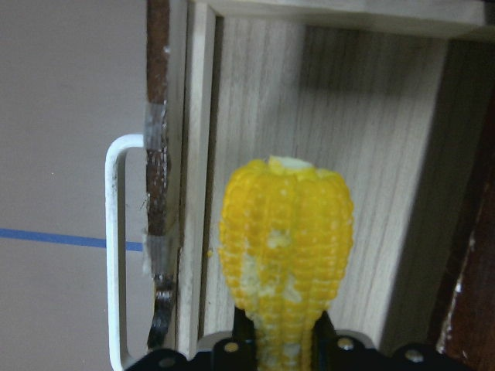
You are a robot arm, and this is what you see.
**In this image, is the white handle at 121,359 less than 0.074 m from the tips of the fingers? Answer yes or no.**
no

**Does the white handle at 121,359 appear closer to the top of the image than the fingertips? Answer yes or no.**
no

